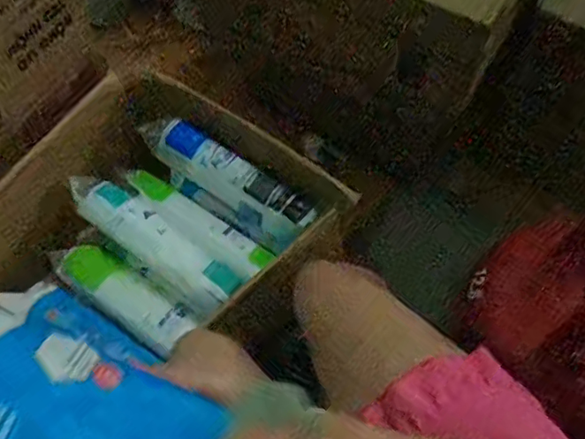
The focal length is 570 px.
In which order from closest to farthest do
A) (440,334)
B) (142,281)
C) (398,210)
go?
(440,334)
(398,210)
(142,281)

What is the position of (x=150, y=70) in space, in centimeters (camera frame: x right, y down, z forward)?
(-20.3, -21.3, 81.0)

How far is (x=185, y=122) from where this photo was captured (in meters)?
0.835

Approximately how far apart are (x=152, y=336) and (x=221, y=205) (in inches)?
8.46

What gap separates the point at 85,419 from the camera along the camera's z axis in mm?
253

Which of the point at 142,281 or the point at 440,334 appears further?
the point at 142,281

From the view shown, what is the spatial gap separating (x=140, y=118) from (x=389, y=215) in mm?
392

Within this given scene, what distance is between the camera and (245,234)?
2.785ft

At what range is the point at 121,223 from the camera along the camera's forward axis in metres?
0.791

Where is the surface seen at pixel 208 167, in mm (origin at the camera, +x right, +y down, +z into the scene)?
(-126, -78, 842)

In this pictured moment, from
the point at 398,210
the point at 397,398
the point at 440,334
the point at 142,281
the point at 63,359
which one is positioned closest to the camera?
the point at 63,359

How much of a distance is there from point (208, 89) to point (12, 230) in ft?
1.112

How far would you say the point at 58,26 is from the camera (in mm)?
782

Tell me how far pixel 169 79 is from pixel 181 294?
1.015 ft

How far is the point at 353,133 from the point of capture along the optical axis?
0.733m

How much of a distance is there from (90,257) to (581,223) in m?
0.647

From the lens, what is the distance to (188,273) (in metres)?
0.771

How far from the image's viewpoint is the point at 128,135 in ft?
2.767

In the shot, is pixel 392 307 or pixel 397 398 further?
pixel 392 307

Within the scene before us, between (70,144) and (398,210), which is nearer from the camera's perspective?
(398,210)

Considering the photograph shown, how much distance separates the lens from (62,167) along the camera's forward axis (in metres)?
0.821

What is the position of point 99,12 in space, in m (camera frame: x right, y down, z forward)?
(-0.266, -0.285, 0.782)

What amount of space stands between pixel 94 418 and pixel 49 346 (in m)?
0.038
